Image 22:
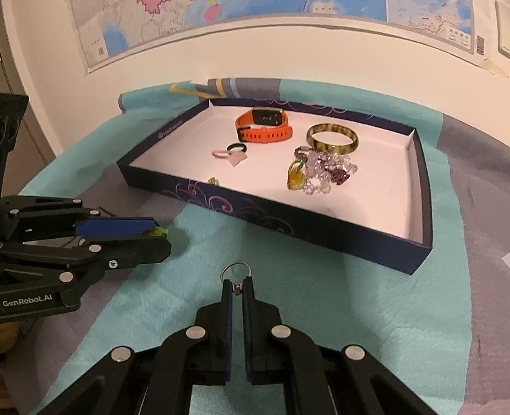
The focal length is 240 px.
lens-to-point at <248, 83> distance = 36.4cm
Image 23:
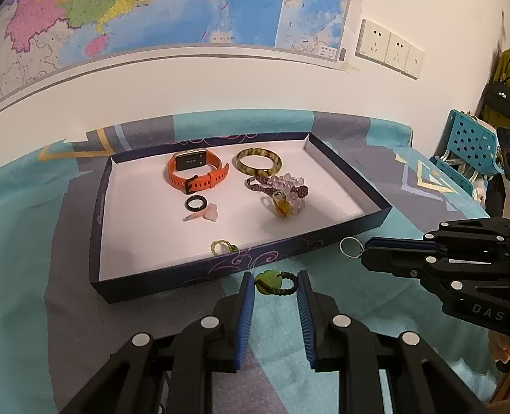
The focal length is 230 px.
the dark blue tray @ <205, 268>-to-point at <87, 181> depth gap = 8.8cm
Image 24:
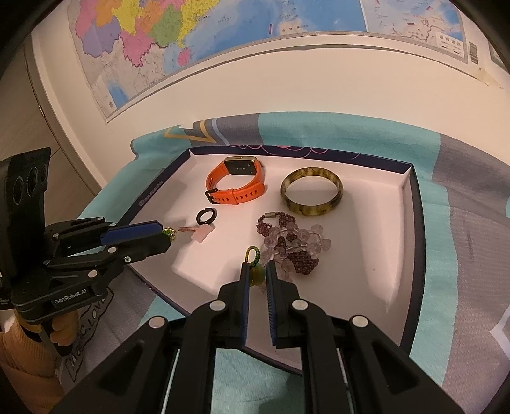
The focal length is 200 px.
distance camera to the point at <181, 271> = 16.8cm
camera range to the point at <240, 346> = 6.6cm
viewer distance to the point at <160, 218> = 22.6cm
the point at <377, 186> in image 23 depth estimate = 31.0cm
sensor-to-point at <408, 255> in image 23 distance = 12.1cm
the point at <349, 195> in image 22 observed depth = 19.8cm
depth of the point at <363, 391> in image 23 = 4.1cm
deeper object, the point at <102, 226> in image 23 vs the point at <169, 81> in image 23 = The point at <169, 81> in image 23
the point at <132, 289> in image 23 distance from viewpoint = 14.5cm
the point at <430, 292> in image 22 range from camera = 12.4cm
